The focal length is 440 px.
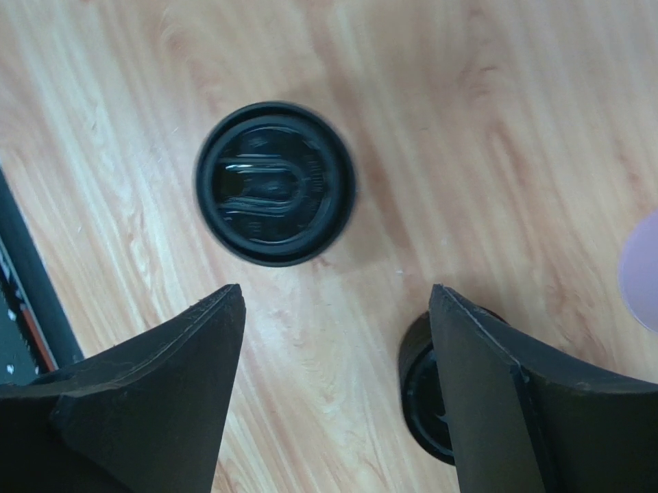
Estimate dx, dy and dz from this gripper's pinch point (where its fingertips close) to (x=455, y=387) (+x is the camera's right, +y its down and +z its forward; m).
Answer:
(0.031, 0.020, -0.035)

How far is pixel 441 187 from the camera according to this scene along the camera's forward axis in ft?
1.07

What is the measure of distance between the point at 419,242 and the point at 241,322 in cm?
20.7

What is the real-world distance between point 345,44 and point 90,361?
295 mm

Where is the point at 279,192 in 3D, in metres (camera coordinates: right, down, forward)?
(-0.025, -0.028, 0.227)

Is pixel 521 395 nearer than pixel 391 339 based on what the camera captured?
Yes

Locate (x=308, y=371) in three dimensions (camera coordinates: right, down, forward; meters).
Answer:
(-0.016, 0.098, 0.346)

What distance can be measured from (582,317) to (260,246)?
0.832 ft

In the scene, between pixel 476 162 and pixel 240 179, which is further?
pixel 476 162

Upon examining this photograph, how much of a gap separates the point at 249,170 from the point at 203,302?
114mm

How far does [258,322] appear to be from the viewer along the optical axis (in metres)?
0.34

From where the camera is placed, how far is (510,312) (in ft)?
1.09

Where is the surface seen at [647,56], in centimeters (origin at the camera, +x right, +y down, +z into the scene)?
(22.9, -13.7, 31.0)

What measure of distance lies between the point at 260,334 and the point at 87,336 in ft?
0.46

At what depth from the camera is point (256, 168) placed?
0.742ft

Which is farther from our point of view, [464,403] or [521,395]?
[464,403]

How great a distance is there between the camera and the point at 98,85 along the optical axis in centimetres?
33.2

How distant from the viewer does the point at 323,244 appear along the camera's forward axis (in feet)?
0.79

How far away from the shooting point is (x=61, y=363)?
1.219ft

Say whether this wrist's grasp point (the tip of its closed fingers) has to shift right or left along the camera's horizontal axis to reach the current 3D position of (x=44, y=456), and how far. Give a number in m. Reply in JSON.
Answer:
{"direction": "left", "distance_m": 0.038}

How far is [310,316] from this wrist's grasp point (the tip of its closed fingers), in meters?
0.20

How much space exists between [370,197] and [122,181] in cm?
18.9

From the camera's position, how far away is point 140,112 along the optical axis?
0.33 meters

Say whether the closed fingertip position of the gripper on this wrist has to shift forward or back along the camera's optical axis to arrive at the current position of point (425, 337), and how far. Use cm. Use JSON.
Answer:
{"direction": "forward", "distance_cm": 12.9}

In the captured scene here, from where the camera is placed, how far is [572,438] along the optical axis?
2.25 inches

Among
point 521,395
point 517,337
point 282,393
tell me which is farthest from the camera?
point 282,393

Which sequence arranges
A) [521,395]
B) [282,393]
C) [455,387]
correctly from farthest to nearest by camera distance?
[282,393] > [455,387] > [521,395]
